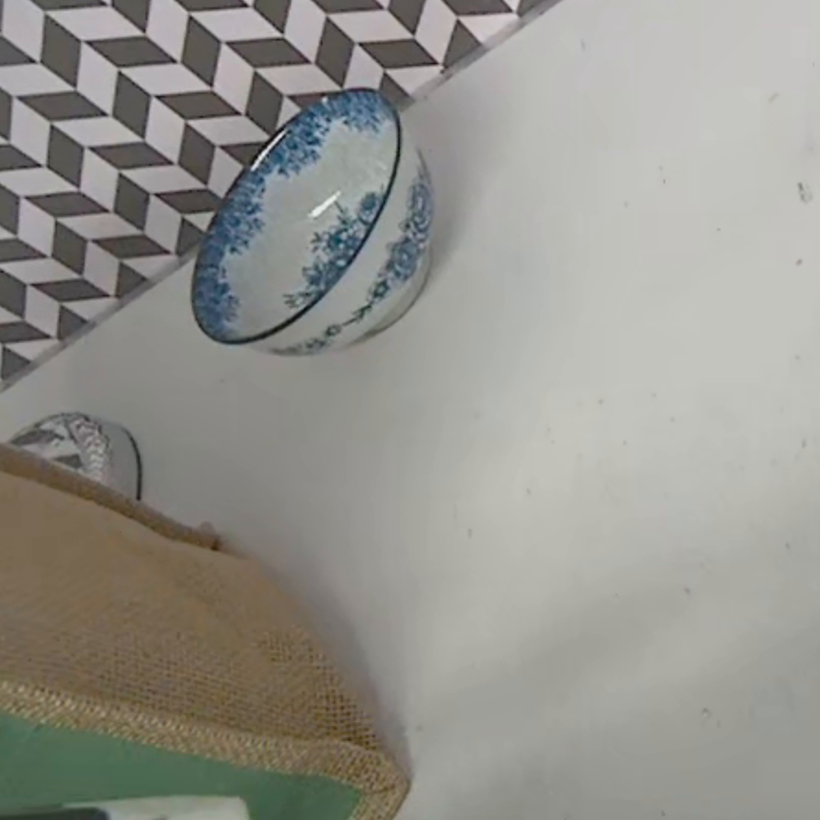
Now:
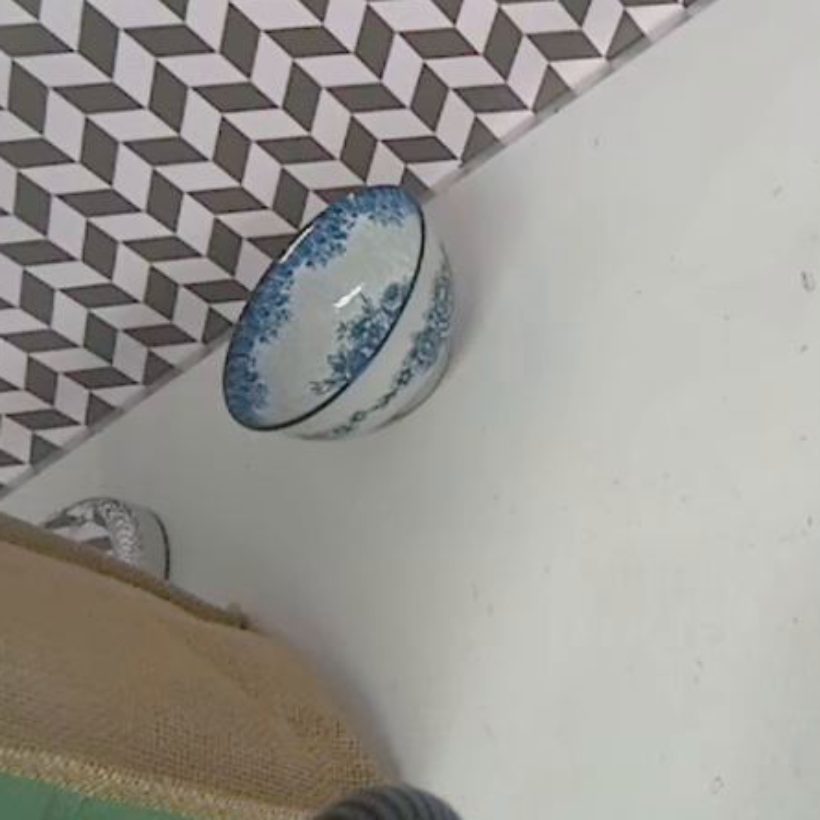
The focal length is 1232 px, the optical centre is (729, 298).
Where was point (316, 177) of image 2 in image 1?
[290, 81]
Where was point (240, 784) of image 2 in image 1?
[204, 709]
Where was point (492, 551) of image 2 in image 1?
[472, 471]
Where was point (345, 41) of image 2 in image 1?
out of view
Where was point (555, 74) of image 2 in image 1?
out of view
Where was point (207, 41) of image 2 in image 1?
out of view
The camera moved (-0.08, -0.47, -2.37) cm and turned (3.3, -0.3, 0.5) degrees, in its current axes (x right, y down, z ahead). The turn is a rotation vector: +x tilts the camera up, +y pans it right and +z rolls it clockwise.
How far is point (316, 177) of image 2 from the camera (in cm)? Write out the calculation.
Match in image 1: (290, 81)
Lens distortion: small, but non-square pixels can throw off triangulation
Depth by eye ≈ 66.5 cm
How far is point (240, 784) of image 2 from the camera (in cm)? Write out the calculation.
Match in image 1: (204, 709)
Lens distortion: small, but non-square pixels can throw off triangulation
Depth by eye ≈ 39.4 cm
